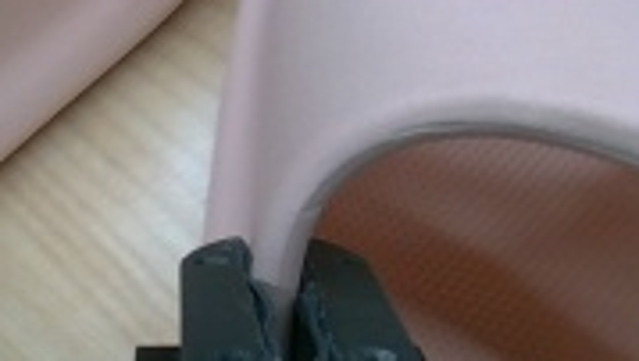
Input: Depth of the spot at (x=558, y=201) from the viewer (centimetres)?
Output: 15.5 cm
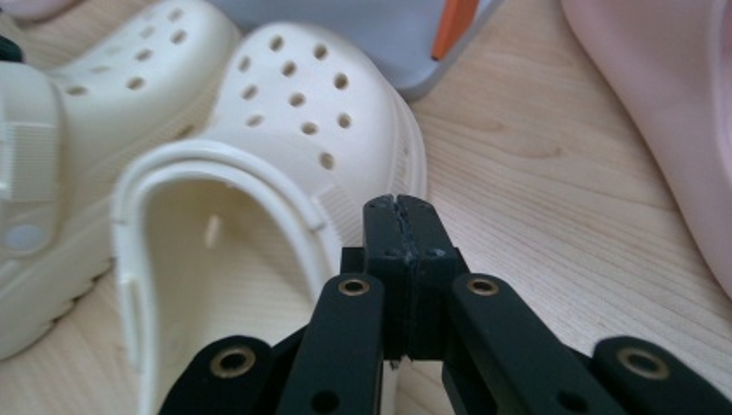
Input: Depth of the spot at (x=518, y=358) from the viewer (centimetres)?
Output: 5.5 cm
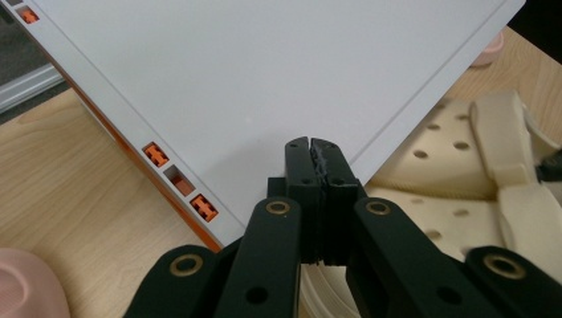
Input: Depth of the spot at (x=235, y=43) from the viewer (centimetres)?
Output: 13.1 cm
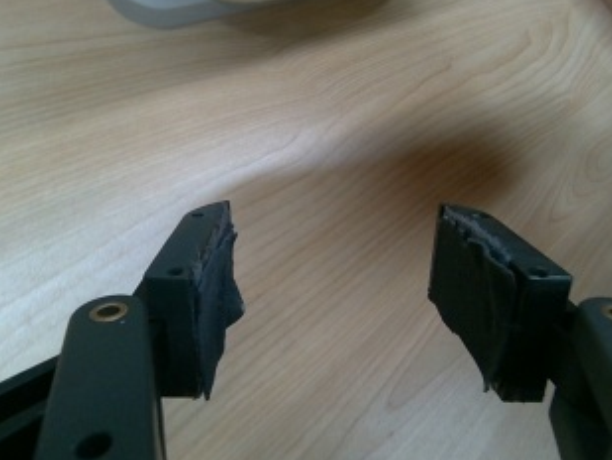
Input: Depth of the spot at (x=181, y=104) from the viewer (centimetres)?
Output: 20.1 cm
